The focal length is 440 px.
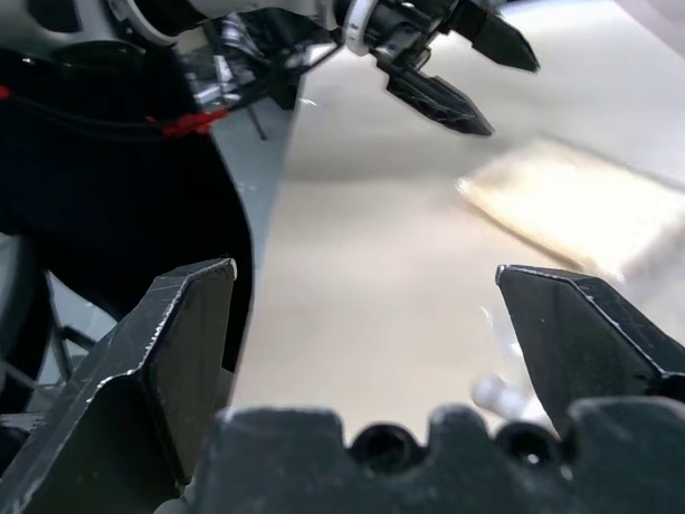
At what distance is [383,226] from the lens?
31.3 centimetres

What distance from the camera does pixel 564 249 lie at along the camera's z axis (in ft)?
0.857

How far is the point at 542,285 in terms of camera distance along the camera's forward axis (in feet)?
0.279

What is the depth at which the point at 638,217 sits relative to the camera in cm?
26.8

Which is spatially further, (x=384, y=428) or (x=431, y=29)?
(x=431, y=29)

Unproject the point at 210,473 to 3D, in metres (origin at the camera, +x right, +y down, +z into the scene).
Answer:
(-0.014, 0.023, 0.046)

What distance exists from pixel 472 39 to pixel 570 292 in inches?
11.17

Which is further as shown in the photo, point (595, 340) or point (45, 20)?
point (45, 20)

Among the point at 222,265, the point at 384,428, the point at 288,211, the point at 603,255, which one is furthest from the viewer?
the point at 288,211

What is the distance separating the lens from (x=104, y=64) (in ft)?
1.002

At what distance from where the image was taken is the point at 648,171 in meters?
0.296

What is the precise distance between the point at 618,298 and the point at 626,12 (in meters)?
0.587

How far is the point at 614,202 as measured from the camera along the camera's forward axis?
281 millimetres

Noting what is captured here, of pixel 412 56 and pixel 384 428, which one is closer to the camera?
pixel 384 428

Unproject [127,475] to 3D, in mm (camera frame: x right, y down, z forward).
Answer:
(-30, 30, 60)

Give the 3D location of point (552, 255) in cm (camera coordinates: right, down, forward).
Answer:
(12.5, -0.1, 26.4)

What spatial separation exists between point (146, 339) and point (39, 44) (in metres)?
0.303

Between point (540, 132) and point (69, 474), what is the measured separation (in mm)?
381

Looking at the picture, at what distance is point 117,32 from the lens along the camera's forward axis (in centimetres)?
29.3

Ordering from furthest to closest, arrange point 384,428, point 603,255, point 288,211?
point 288,211 → point 603,255 → point 384,428

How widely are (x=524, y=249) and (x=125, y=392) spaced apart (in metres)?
0.255

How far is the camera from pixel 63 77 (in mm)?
300
